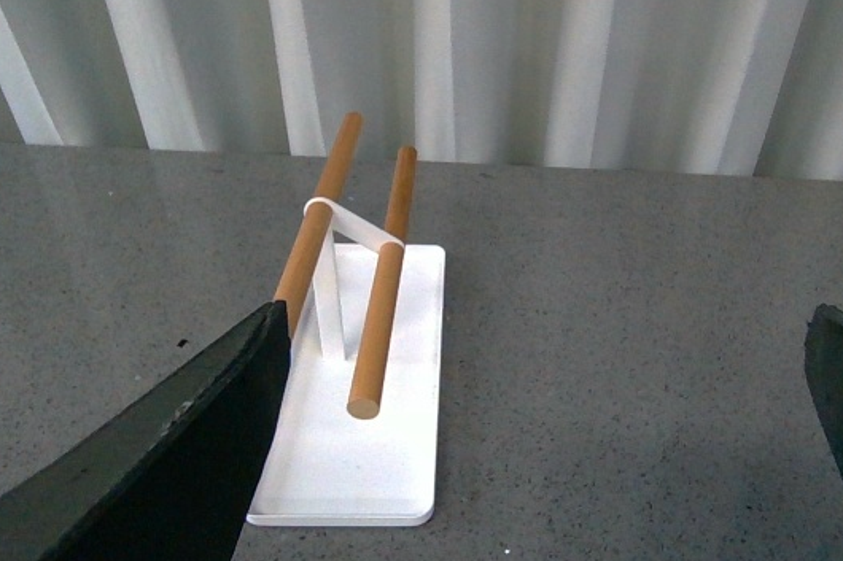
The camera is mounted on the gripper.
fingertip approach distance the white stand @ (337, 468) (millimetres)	168
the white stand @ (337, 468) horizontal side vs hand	left
